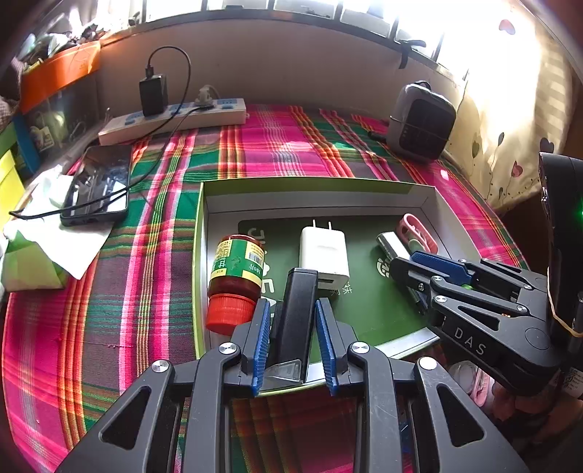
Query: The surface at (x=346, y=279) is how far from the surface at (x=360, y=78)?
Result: 18.9in
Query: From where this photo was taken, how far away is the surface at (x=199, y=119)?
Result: 10.9in
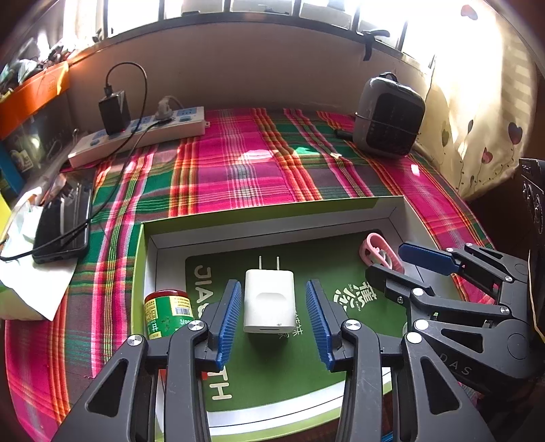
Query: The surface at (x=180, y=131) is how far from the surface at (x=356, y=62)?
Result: 16.2in
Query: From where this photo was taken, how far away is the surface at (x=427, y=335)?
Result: 2.6in
